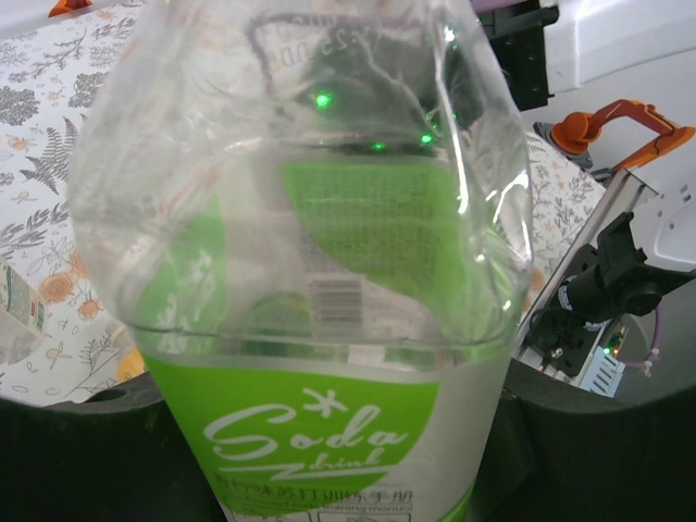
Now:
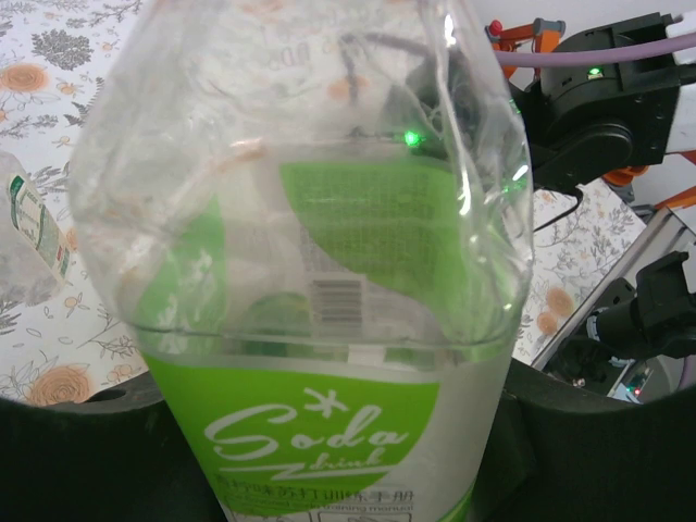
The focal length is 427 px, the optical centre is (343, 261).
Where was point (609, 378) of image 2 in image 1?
[586, 343]
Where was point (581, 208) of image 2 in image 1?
[540, 182]
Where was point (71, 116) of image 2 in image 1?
[27, 171]
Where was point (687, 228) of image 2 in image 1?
[646, 186]
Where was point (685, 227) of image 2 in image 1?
[644, 185]
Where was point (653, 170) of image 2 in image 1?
[605, 133]
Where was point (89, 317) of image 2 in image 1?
[73, 365]
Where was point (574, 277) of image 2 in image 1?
[542, 251]
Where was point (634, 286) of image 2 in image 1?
[597, 250]
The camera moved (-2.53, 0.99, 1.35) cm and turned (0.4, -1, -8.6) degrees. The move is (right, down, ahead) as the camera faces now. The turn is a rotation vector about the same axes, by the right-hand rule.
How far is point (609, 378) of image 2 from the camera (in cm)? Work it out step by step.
Same point in image 1: (586, 343)
Lens distortion: small
With the camera's turn undone = (586, 343) rotated by (-0.4, 1, 8.6) degrees = (581, 383)
Parallax in x = 581 − 609 = -28 px
Pixels from centre = 581 − 343 = 238 px
Depth = (focal length × move right − pixels from centre × move ahead) ÷ parallax = (427 × (-2.53) − 238 × 1.35) ÷ (-28) = (-1080.31 − 321.3) ÷ (-28) = -1401.61 ÷ (-28) = 50.1 cm
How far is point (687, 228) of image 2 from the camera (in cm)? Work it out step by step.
Same point in image 1: (646, 186)
Lens distortion: small
With the camera's turn undone = (646, 186) rotated by (-0.4, 1, 8.6) degrees = (665, 235)
Parallax in x = 665 − 687 = -22 px
Pixels from centre = 665 − 343 = 322 px
Depth = (focal length × move right − pixels from centre × move ahead) ÷ parallax = (427 × (-2.53) − 322 × 1.35) ÷ (-22) = (-1080.31 − 434.7) ÷ (-22) = -1515.01 ÷ (-22) = 68.9 cm
